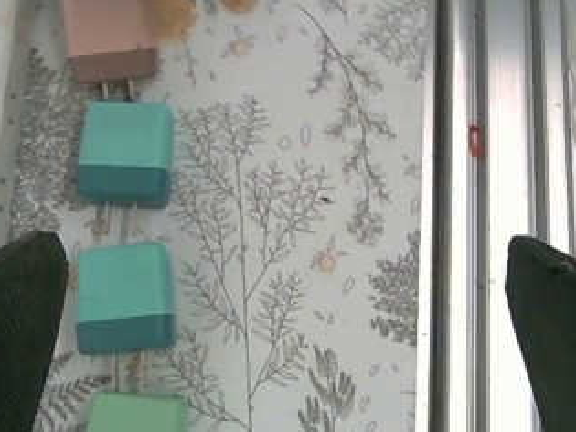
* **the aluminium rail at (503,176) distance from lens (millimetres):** 357
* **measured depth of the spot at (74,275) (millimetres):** 340
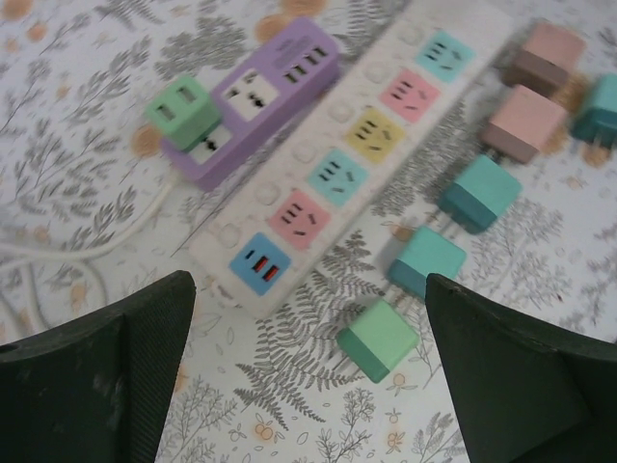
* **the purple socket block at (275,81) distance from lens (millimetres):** 294
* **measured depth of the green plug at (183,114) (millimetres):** 245
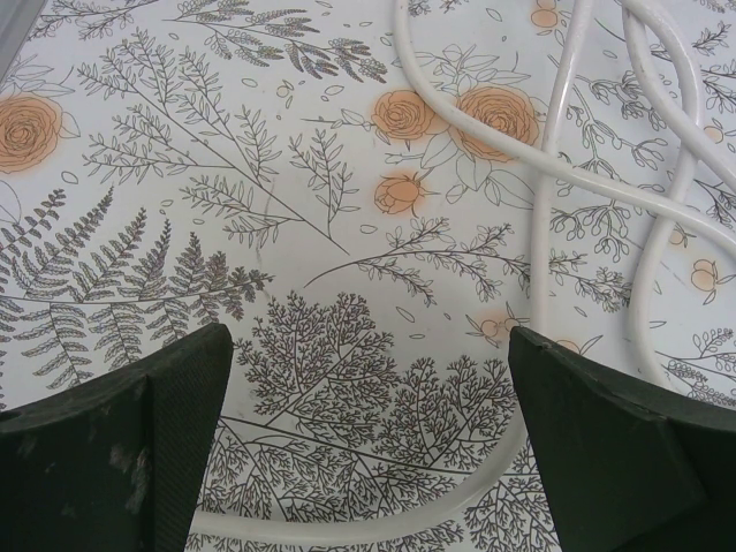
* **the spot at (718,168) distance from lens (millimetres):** 196
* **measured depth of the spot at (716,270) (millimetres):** 184
